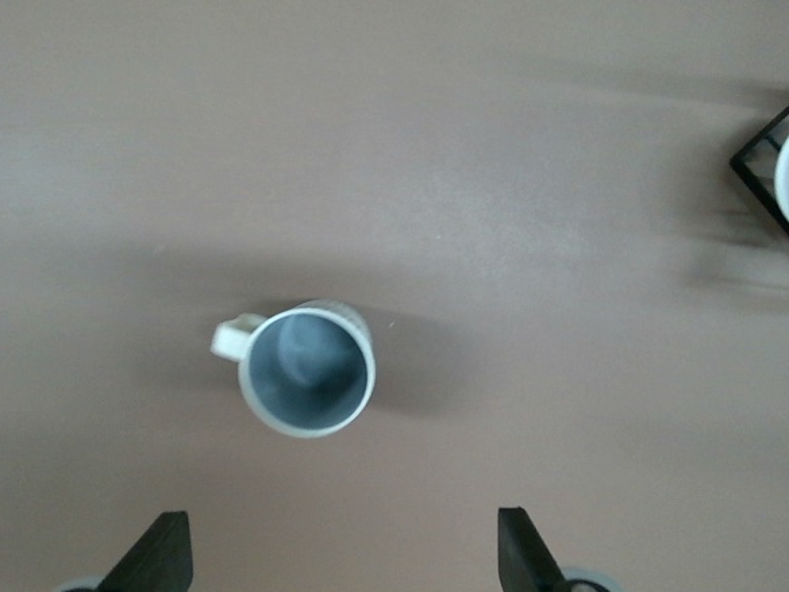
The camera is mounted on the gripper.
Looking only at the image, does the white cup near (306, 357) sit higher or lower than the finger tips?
In the image, the white cup near (306, 357) appears higher than the finger tips.
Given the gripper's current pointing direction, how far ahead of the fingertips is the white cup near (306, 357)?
I'd say 0.247 m.
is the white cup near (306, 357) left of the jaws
Yes.
